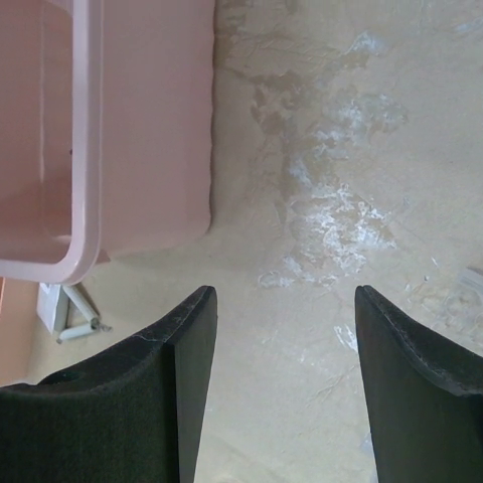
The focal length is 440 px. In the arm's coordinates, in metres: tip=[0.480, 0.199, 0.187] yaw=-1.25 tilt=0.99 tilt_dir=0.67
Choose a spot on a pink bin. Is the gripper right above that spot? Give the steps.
Pink bin: at (54, 90)
Where the gripper would land: (403, 270)
Error right in the image ≈ -0.327 m
Error up in the image ≈ 0.172 m
Image right, in the arm's axes = (cos(yaw), sin(yaw)) = (cos(-1.25), sin(-1.25)) = (0.315, -0.949)
Image up, in the arm's axes = (-sin(yaw), cos(yaw)) = (0.949, 0.315)
Move = error right * image right + error up * image up = -0.327 * (0.315, -0.949) + 0.172 * (0.949, 0.315) = (0.060, 0.365) m
New position = tip + move = (0.480, 0.199) + (0.060, 0.365) = (0.540, 0.564) m
Distance to move = sqrt(0.060^2 + 0.365^2) = 0.370 m
Lined up (within 0.02 m)? 0.370 >= 0.02, so no
